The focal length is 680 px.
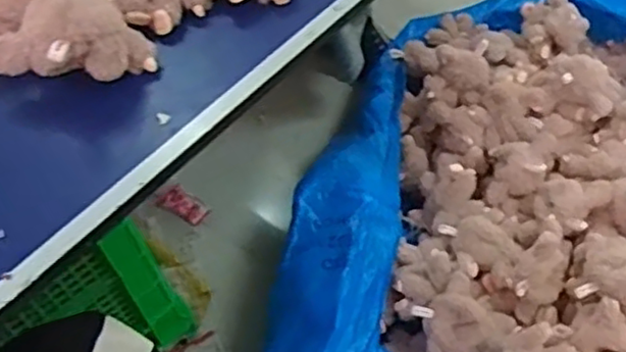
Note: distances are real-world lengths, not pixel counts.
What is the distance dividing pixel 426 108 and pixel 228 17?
1.803ft

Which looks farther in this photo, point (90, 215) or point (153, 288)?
point (153, 288)

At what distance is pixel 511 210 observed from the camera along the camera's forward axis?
104.9cm

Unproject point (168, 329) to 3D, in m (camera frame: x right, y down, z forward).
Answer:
(-0.201, 0.215, 1.007)

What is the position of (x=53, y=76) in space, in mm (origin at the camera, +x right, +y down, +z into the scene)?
(-227, -89, 628)

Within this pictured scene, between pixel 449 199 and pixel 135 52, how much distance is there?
595 millimetres

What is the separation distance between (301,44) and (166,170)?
0.178 metres

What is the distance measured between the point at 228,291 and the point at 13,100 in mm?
545

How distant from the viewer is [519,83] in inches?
43.55

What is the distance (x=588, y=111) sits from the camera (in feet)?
3.535

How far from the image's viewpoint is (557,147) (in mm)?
1046

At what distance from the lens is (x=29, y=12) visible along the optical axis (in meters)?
0.587

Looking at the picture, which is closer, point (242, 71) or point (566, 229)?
point (242, 71)

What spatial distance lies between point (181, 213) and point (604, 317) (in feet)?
2.247

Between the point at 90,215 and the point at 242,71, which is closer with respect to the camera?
the point at 90,215

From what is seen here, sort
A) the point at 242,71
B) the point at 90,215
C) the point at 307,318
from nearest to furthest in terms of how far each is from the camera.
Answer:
the point at 90,215 → the point at 242,71 → the point at 307,318

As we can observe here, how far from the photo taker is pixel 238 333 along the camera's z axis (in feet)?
3.476

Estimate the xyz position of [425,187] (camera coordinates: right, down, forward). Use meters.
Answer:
(0.184, 0.018, 1.097)

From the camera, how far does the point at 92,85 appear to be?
628mm

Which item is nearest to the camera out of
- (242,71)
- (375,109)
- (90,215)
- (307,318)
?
(90,215)

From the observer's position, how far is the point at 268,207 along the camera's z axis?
1.191 meters

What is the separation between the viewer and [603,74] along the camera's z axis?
3.447ft

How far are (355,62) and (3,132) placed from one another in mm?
655
